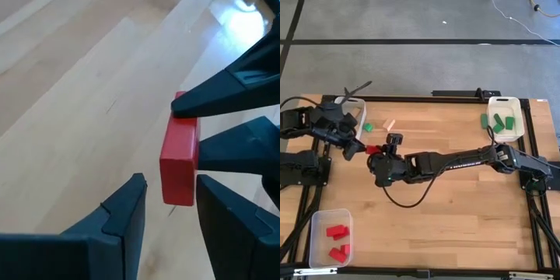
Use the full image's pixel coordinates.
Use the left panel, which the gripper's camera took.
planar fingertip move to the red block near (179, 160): right by 0 cm, then up by 1 cm
